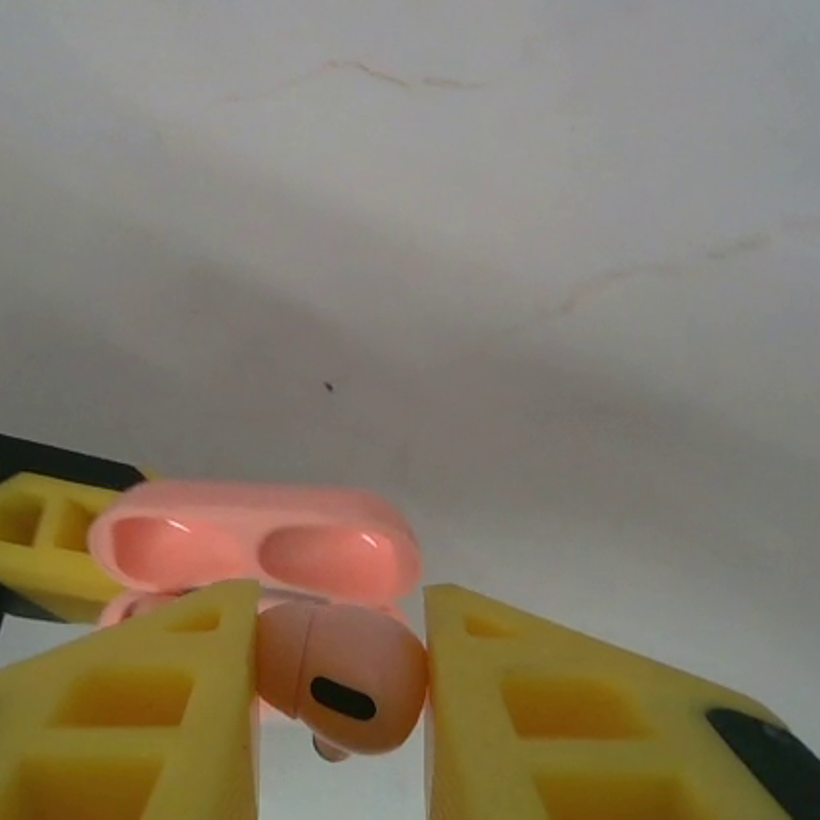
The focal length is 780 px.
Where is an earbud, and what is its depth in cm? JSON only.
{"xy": [341, 670], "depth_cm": 8.5}
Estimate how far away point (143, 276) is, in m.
0.330
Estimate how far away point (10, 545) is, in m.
0.150
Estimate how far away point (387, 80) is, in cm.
33.5
